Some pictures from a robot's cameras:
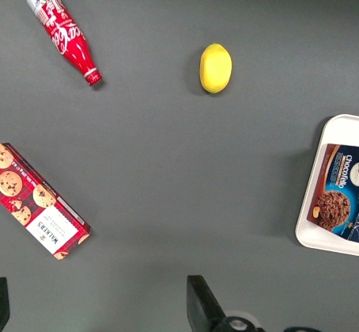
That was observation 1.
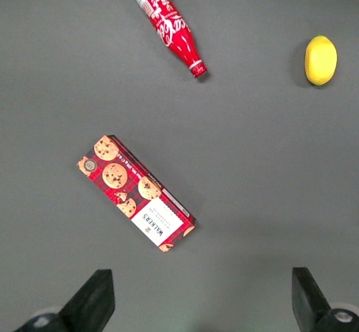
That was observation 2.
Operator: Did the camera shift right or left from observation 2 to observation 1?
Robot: Right.
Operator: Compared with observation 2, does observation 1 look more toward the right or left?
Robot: Right.
